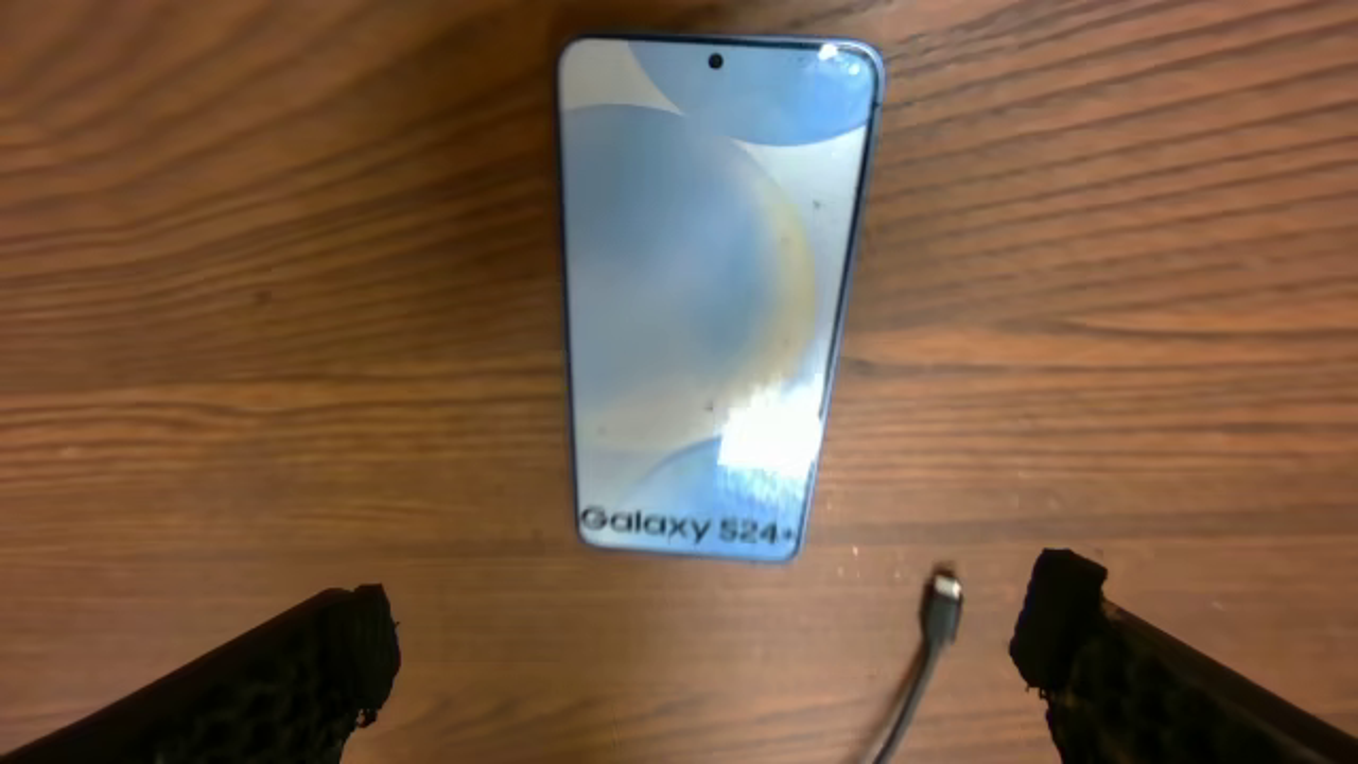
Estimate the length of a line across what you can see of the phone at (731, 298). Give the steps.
Real size ≈ 7.3 cm
Opposite edges: (568, 294), (843, 301)
Size in pixels = sqrt((843 - 568)^2 + (301 - 294)^2) = 275 px
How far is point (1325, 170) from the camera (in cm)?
16.3
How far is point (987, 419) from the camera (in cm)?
20.6
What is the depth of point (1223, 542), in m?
0.224
